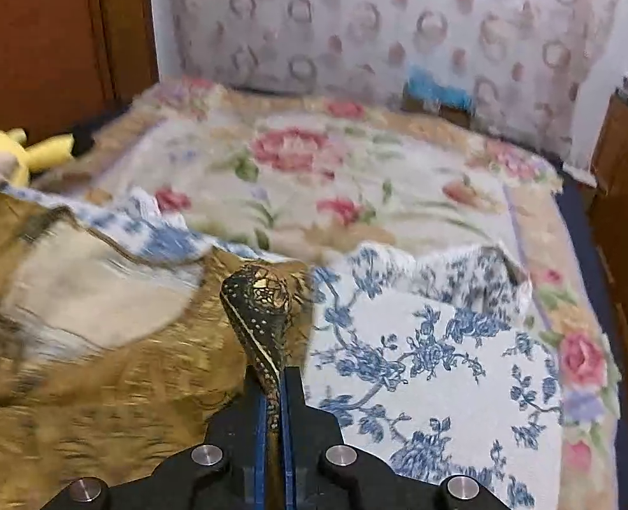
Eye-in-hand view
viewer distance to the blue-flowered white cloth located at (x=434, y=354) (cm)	22.0
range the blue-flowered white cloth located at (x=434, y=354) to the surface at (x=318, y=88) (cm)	185.0
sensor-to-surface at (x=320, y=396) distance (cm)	19.7
